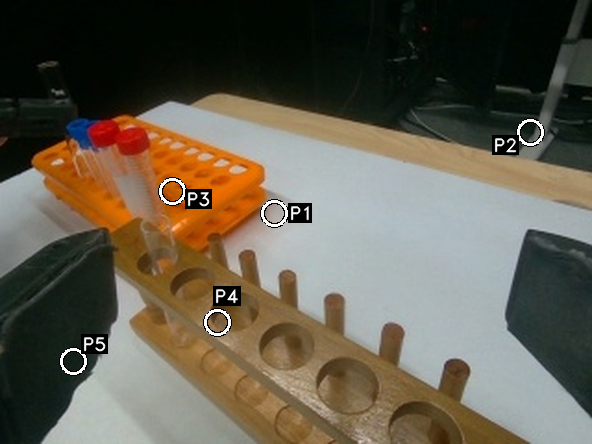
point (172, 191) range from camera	334mm.
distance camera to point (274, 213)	378mm.
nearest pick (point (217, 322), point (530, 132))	Point (217, 322).
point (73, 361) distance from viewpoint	69mm.
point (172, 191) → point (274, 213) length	96mm.
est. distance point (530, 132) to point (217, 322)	1834mm.
